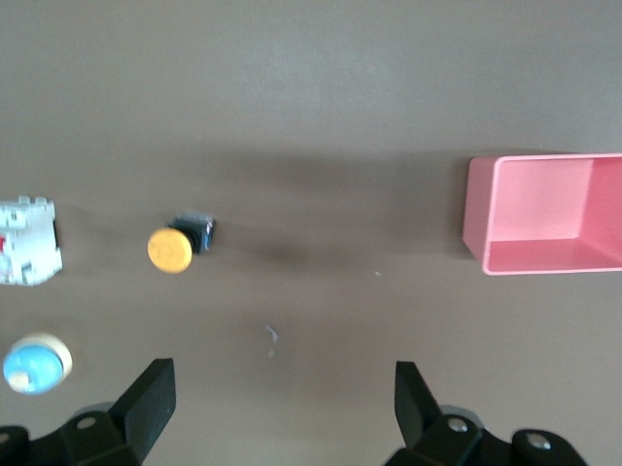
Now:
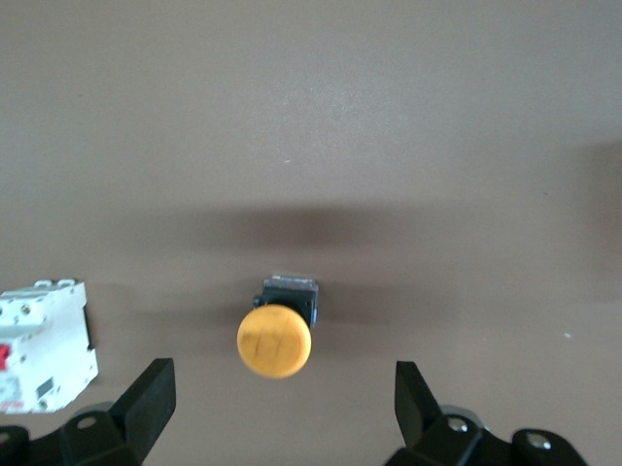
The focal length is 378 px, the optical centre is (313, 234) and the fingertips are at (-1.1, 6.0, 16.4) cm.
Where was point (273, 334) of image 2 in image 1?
[168, 245]
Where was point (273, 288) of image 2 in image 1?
[182, 221]
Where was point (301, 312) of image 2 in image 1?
[193, 237]
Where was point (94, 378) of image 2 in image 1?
[59, 270]
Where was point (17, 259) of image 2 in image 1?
[5, 179]
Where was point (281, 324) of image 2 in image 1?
[173, 241]
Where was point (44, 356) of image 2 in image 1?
[26, 248]
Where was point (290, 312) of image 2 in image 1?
[179, 234]
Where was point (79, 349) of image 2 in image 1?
[49, 246]
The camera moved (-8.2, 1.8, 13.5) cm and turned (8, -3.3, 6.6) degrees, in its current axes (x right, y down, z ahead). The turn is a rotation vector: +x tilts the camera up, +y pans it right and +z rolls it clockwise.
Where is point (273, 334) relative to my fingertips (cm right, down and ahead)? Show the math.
In image 1: (168, 245)
Lens distortion: small
With the camera's turn undone = (168, 245) rotated by (-8, 3.3, -6.6) degrees = (195, 313)
Disparity in x = 195 - 273 = -78 px
Pixels from centre = 195 - 313 = -118 px
Depth = (focal length * move right - pixels from centre * move ahead) / disparity = (378 * (-8.2) - (-118) * 13.5) / (-78) = (-3099.6 - (-1593)) / (-78) = -1506.6 / (-78) = 19.3 cm
Right of the camera = (x - centre x) * depth / focal length = (273 - 313) * 19.3 / 378 = -2.0 cm
Down from the camera = (y - centre y) * depth / focal length = (334 - 234) * 19.3 / 378 = 5.1 cm
From the fingertips = (right, down, depth) - fingertips = (-2.0, 5.1, 19.3) - (-1.1, 6.0, 16.4) = (-0.9, -0.9, 2.9) cm
Between the fingers? no
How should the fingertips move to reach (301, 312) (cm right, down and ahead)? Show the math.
In image 1: (193, 237)
Lens distortion: small
With the camera's turn undone = (193, 237) rotated by (-8, 3.3, -6.6) degrees = (219, 302)
Disparity in x = 219 - 301 = -82 px
Pixels from centre = 219 - 313 = -94 px
Depth = (focal length * move right - pixels from centre * move ahead) / disparity = (378 * (-8.2) - (-94) * 13.5) / (-82) = (-3099.6 - (-1269)) / (-82) = -1830.6 / (-82) = 22.3 cm
Right of the camera = (x - centre x) * depth / focal length = (301 - 313) * 22.3 / 378 = -0.7 cm
Down from the camera = (y - centre y) * depth / focal length = (312 - 234) * 22.3 / 378 = 4.6 cm
From the fingertips = (right, down, depth) - fingertips = (-0.7, 4.6, 22.3) - (-1.1, 6.0, 16.4) = (0.4, -1.4, 5.9) cm
Between the fingers? no
